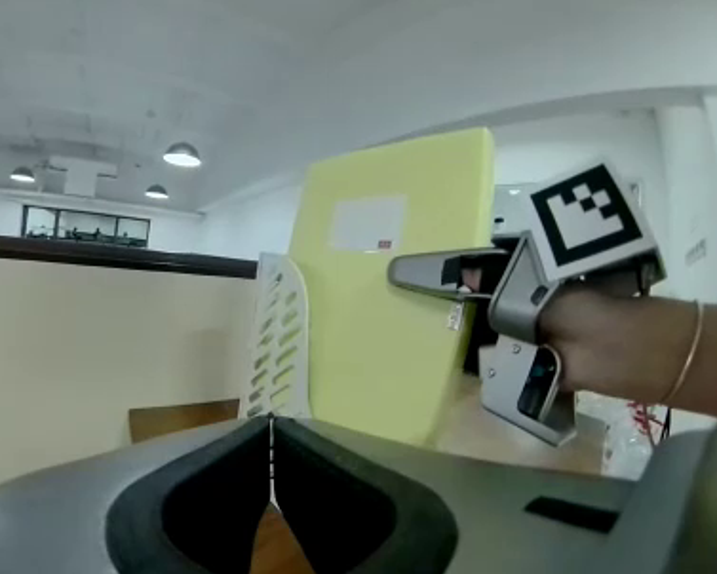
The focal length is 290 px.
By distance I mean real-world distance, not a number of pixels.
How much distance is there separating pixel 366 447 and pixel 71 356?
497 mm

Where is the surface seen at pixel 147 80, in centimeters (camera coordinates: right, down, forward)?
(-251.5, -276.9, 250.4)

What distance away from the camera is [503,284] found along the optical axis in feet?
0.580

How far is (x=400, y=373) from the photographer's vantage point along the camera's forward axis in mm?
243

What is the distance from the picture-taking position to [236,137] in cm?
414.4

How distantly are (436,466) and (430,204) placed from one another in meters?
0.229

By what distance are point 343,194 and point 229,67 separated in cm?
382.9

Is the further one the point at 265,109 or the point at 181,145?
the point at 265,109

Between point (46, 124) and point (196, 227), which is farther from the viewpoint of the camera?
point (196, 227)

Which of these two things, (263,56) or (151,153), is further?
(151,153)

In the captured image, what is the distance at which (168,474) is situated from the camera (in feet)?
0.170

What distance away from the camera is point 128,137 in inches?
137.19

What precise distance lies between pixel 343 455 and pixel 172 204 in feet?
20.634

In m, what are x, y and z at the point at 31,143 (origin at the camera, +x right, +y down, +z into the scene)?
(-5.601, -2.730, 2.567)

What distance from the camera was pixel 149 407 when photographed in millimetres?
399

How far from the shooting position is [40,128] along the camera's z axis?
2.387 metres

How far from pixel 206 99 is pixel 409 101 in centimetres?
290.0

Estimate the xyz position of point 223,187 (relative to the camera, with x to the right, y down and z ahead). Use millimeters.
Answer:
(-2302, -1811, 4482)

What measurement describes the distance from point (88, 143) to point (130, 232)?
193.4cm

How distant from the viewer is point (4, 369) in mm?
210

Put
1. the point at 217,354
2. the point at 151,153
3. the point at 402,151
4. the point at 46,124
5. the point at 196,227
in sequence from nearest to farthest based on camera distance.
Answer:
1. the point at 402,151
2. the point at 217,354
3. the point at 46,124
4. the point at 151,153
5. the point at 196,227

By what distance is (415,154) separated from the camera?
0.933 ft

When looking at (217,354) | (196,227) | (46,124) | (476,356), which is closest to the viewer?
(476,356)
